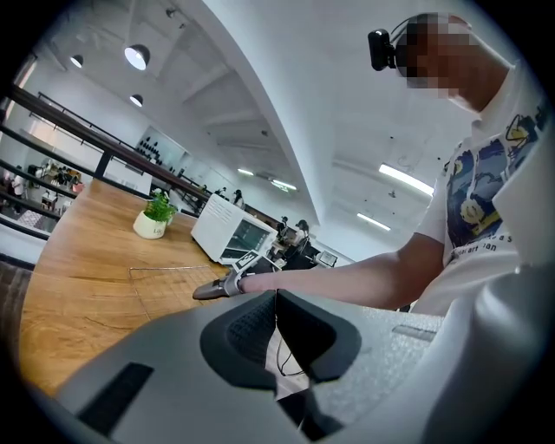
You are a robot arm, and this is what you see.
Operator: Next: depth of the spot at (320, 213) minus depth of the spot at (339, 136). Measure in feet. Digits only.
Robot: 7.7
Operator: closer one? the spot at (286, 143) / the spot at (248, 136)
Robot: spot at (286, 143)
Operator: In terms of distance from the camera, does the spot at (316, 204) exceed the spot at (204, 250)? Answer yes or no.
Robot: yes
Operator: Camera-to-spot at (330, 225) range? Measure in feet. Digits only.
Robot: 17.8
